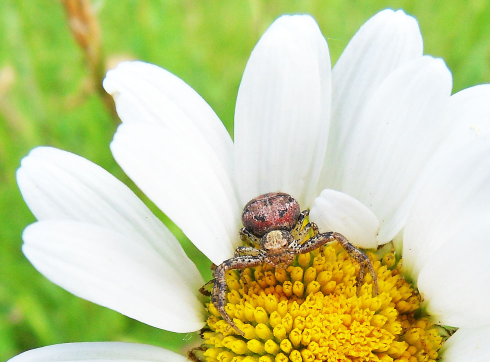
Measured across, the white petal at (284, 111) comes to 0.7 centimetres.
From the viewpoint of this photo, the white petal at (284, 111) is 6.4 centimetres away.
